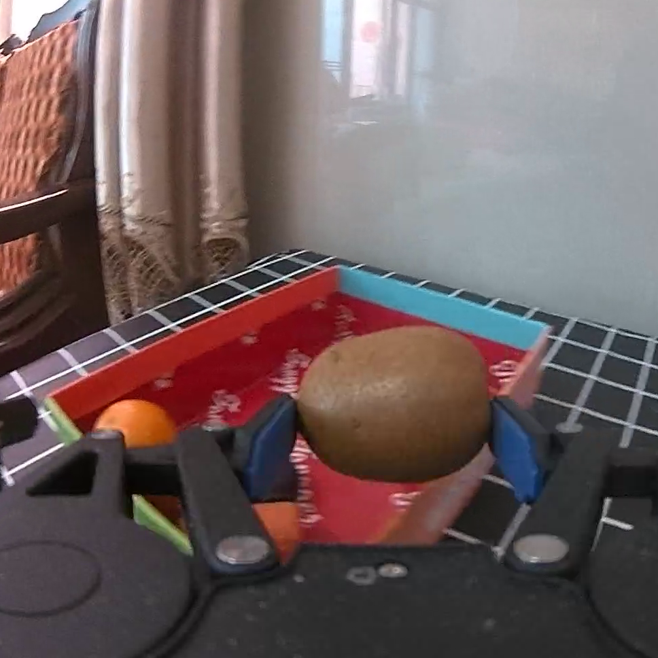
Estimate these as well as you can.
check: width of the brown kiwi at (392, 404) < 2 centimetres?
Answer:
no
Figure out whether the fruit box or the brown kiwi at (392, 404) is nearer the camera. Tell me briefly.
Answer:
The brown kiwi is closer.
